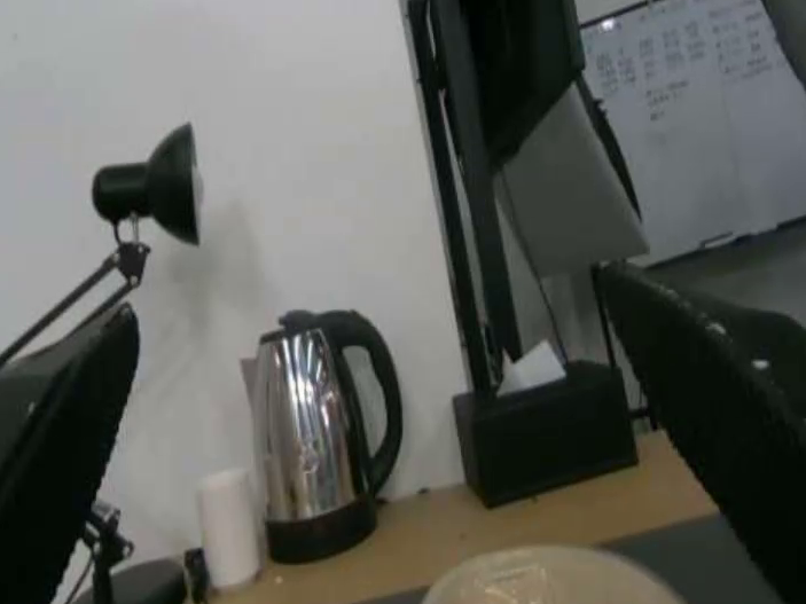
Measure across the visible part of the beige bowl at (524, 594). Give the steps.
Real span ~ 14.5 cm
Endpoints: (423, 601), (666, 585)
Span in the image = sqrt((666 - 423)**2 + (601 - 585)**2) = 244 px
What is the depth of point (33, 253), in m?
0.916
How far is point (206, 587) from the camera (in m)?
0.686
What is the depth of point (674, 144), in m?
2.463
